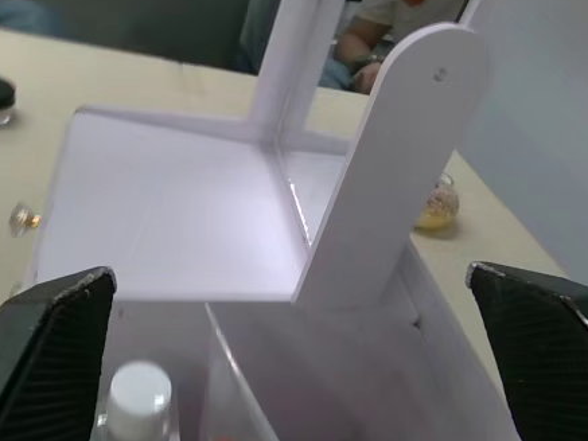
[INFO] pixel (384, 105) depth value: 17.4 centimetres
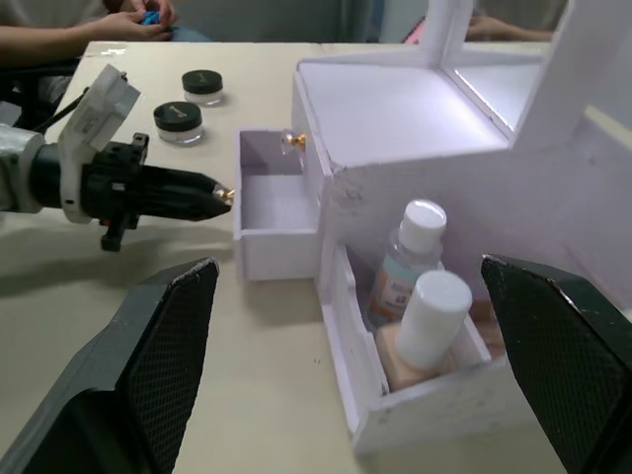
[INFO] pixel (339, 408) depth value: 24.0 centimetres
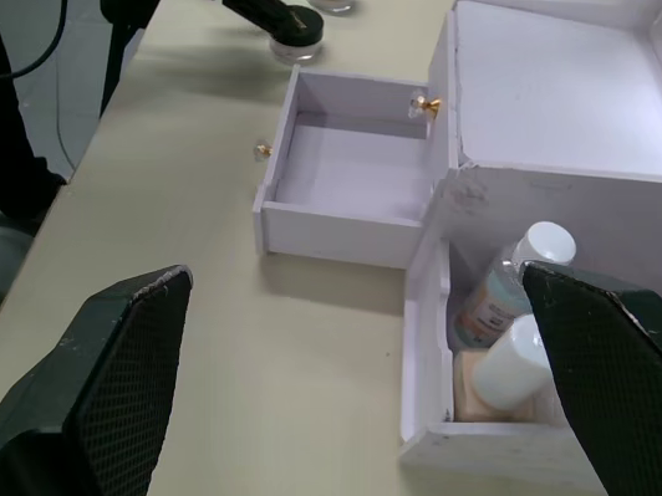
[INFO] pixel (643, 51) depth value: 31.1 centimetres
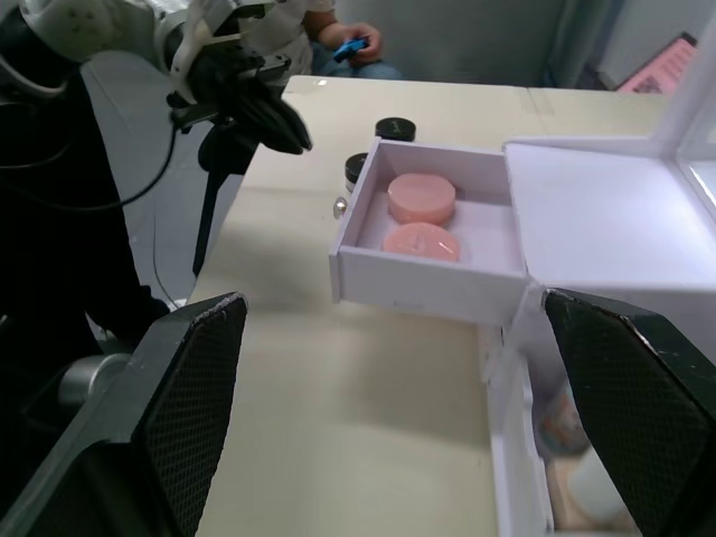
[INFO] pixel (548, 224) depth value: 27.7 centimetres
